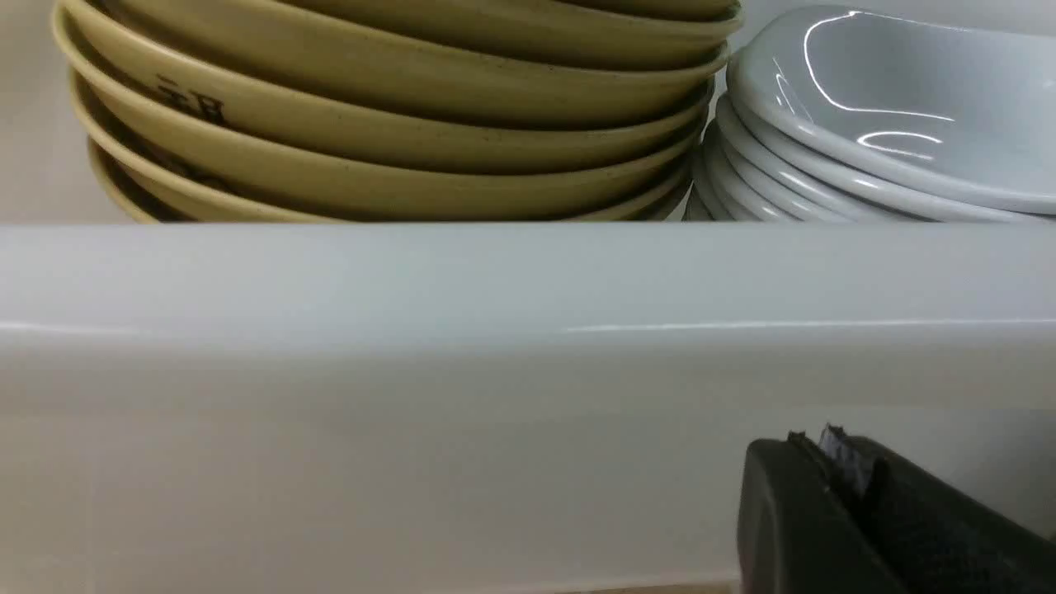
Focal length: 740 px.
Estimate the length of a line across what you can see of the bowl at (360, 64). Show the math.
Actual size ≈ 13.4 cm
Opposite edges: (185, 44), (692, 93)
Apparent size = √((692 - 185)² + (93 - 44)²) = 509 px
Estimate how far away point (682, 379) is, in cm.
12.0
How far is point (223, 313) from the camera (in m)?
0.11
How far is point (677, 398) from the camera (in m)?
0.12
